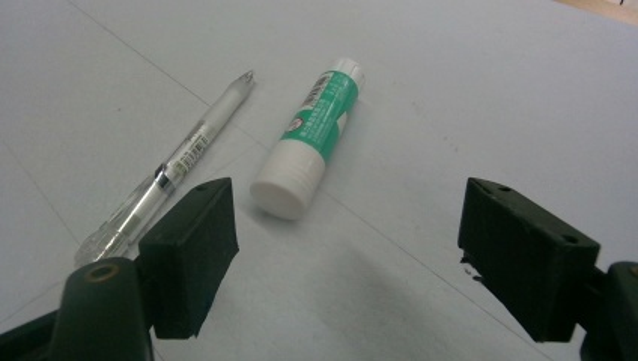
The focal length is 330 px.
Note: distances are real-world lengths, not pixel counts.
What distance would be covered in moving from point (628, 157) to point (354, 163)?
155mm

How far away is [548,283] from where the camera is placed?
67mm

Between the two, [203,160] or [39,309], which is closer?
[39,309]

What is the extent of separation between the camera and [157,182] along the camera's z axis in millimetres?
148

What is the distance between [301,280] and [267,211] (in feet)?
0.119

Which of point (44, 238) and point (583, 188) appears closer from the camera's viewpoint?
point (44, 238)

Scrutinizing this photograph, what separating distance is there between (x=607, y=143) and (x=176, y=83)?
0.260 m

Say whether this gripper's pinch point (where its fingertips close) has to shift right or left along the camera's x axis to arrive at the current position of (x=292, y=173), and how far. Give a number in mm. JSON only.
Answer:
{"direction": "left", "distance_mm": 19}

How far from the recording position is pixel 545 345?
0.119 metres

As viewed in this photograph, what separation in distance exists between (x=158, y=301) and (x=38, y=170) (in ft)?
0.488

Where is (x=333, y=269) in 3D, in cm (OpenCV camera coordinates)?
(0.6, 3.8, 13.7)

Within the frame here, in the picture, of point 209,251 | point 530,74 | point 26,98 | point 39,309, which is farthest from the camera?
point 530,74

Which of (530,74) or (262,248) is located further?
(530,74)

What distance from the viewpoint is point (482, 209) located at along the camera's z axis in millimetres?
87

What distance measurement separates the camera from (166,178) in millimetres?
150

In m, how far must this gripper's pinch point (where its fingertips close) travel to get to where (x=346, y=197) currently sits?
0.046

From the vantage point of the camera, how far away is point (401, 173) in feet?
0.553

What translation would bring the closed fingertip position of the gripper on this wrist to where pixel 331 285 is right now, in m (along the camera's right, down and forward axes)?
(-0.003, 0.036, 0.020)

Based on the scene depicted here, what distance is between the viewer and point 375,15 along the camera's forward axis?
10.50 inches

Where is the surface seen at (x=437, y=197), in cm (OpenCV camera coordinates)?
(5.8, 0.9, 16.0)

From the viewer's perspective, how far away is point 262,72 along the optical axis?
0.707 feet

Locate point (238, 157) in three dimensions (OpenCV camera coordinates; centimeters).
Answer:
(-4.2, -1.2, 17.1)

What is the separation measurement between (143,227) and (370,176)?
0.108 meters

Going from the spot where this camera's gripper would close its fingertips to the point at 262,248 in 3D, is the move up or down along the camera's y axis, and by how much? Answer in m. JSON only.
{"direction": "down", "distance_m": 0.023}

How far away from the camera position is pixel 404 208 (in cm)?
15.6

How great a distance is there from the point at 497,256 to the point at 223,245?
0.070 m

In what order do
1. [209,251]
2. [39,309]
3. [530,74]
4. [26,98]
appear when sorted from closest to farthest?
[209,251], [39,309], [26,98], [530,74]
